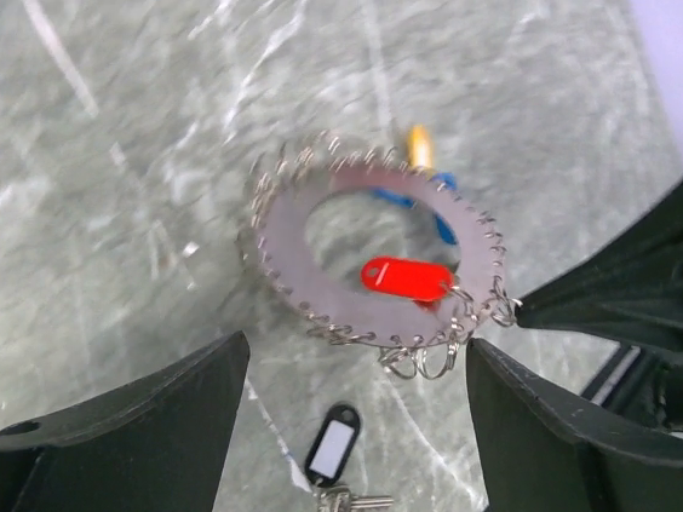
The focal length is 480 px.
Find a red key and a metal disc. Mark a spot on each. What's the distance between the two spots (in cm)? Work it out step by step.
Red key: pixel (424, 281), depth ≈ 23.8 cm
Metal disc: pixel (396, 322), depth ≈ 22.3 cm
Offset across the image ≈ 2.4 cm
Depth offset = 23.8 - 22.3 = 1.5 cm
Total distance = √(offset across the image² + depth offset²) = √(2.4² + 1.5²) = 2.8 cm
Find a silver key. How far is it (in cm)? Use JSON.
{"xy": [338, 504], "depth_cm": 27.7}
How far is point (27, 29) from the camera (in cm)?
21.6
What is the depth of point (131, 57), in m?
0.24
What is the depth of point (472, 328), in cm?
22.8
